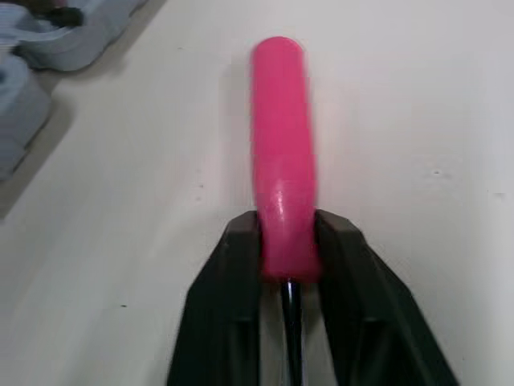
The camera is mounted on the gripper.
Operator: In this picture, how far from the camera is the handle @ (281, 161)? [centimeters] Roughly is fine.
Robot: 10 centimeters.
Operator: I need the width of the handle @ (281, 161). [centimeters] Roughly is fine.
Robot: 2 centimeters.
